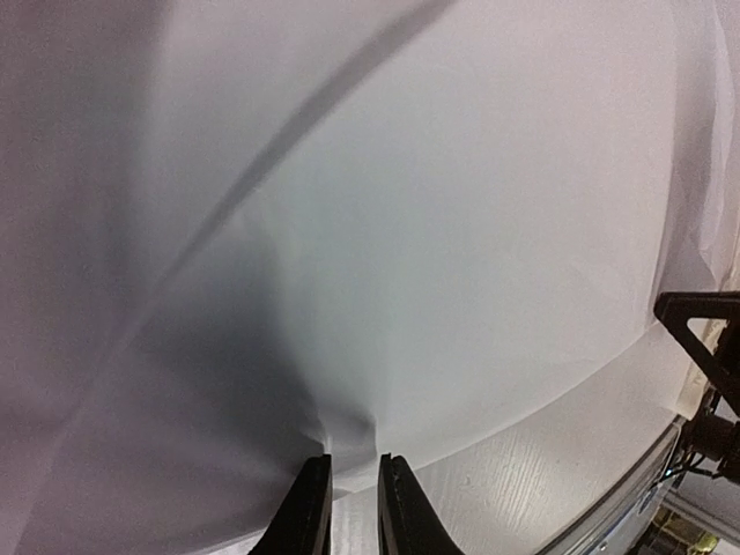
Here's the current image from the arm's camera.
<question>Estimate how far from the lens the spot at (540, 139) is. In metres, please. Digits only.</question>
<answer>0.105</answer>
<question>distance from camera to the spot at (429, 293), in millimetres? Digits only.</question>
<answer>97</answer>
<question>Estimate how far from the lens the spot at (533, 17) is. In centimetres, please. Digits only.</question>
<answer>9.4</answer>
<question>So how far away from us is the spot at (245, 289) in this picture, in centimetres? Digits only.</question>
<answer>7.5</answer>
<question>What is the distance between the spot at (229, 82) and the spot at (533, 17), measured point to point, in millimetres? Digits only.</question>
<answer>92</answer>
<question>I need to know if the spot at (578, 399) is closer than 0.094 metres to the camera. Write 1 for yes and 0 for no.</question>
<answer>0</answer>
